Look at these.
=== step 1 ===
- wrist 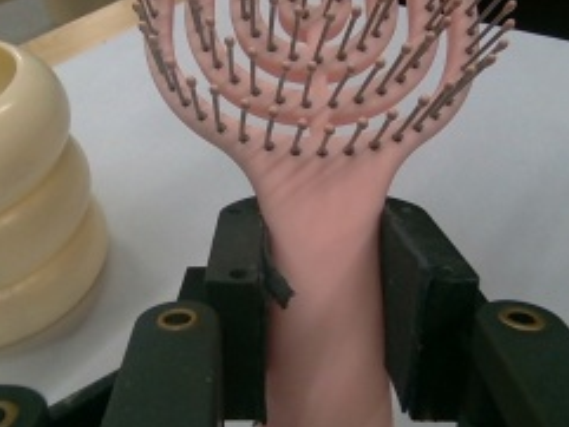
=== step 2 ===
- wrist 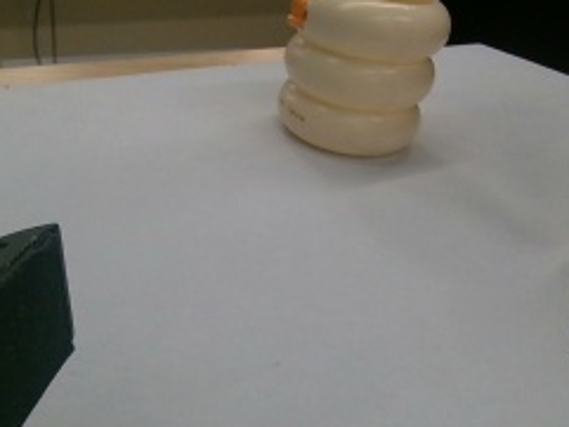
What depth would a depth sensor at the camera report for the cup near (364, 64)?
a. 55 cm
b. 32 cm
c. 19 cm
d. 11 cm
b
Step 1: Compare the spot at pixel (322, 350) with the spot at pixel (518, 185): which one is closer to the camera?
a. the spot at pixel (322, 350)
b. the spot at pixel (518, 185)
a
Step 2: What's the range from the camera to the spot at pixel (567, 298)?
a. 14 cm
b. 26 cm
b
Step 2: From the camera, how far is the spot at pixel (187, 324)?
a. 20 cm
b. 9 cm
a
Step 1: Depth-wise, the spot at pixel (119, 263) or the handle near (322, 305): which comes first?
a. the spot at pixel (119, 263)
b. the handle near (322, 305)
b
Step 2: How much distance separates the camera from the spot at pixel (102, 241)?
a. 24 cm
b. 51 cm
a
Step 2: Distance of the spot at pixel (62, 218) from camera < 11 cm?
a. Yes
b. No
b
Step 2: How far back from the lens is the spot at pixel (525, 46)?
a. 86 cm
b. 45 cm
a
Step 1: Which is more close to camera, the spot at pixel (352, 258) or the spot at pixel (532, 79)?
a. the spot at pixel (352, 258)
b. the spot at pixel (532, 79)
a
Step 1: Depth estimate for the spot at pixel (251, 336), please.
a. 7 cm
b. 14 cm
a
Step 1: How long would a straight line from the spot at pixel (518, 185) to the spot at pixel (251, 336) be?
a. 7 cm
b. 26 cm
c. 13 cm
b
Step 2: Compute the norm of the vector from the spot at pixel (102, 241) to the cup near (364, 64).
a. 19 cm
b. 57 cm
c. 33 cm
a
